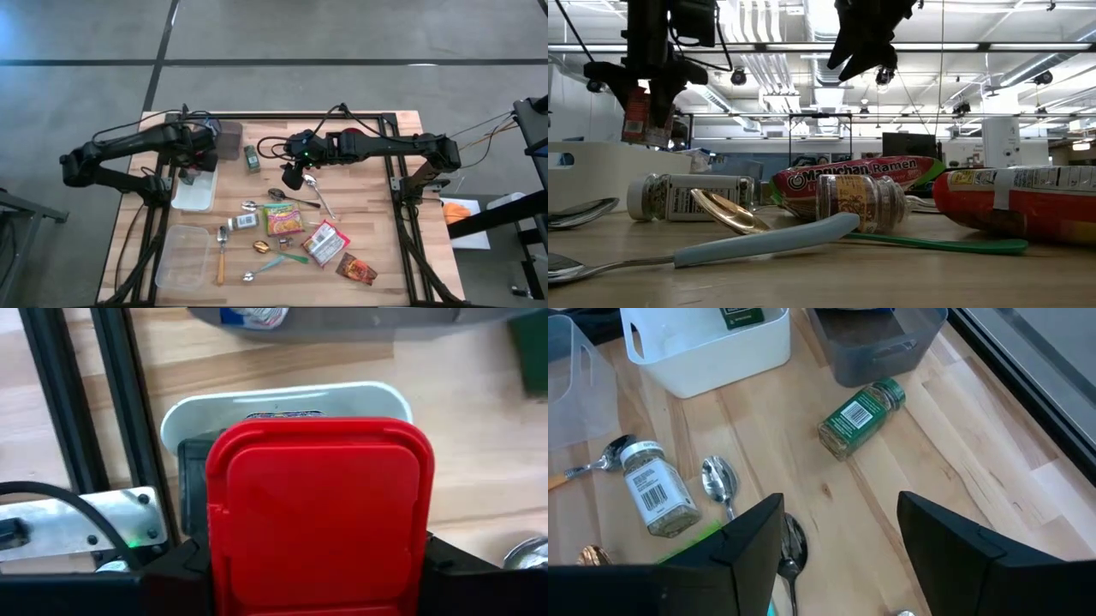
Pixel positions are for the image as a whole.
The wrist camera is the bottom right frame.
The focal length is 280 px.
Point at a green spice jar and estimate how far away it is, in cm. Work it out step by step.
Position in the image: (860, 417)
Endpoints: (827, 446), (898, 383)
Size in pixels = √((898 − 827)² + (446 − 383)²) = 95 px
Physical size ≈ 11.3 cm
Depth = focal length × physical size ÷ size in pixels = 280 × 11.3 ÷ 95 = 33.3 cm
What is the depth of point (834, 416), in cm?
31.5
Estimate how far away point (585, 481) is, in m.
0.35
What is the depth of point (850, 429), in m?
0.31
